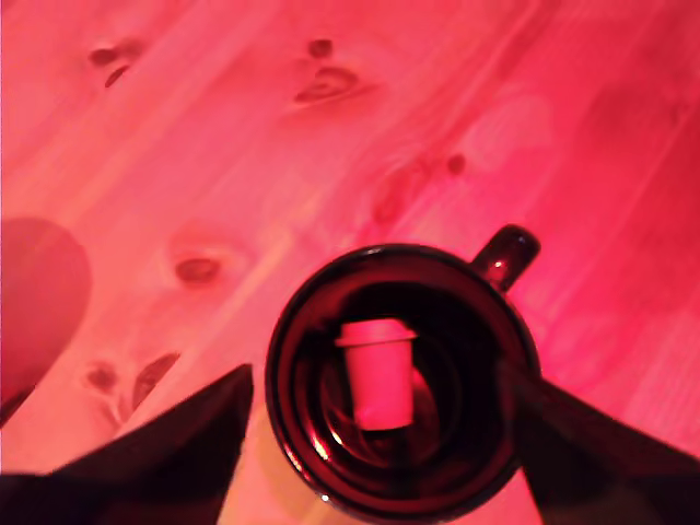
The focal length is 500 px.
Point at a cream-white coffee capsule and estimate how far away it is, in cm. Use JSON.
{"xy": [376, 372], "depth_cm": 19.4}
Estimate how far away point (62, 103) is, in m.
0.288
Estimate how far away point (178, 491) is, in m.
0.092
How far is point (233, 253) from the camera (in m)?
0.259
